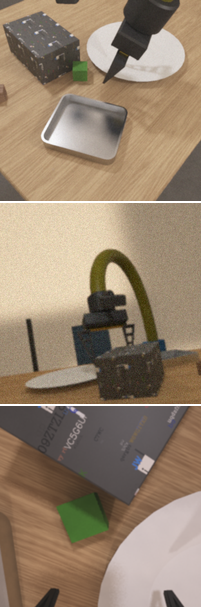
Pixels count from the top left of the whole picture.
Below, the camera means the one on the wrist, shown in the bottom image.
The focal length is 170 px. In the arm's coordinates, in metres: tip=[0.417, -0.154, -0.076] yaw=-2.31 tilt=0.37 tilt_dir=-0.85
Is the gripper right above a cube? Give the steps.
Cube: pixel (84, 516)
Going straight down, the gripper lands at: (111, 582)
Gap right in the image ≈ -0.019 m
Gap up in the image ≈ 0.060 m
Image right, in the arm's axes = (cos(yaw), sin(yaw)) = (cos(-2.31), sin(-2.31)) = (-0.674, -0.739)
Image up, in the arm's axes = (-sin(yaw), cos(yaw)) = (0.739, -0.674)
Move = gap right × image right + gap up × image up = -0.019 × (-0.674, -0.739) + 0.060 × (0.739, -0.674) = (0.057, -0.026) m
New position = tip + move = (0.417, -0.154) + (0.057, -0.026) = (0.474, -0.180) m
Length of the move = √(0.057² + (-0.026)²) = 0.063 m
Lined up (within 0.02 m)? 0.063 ≥ 0.02, so no
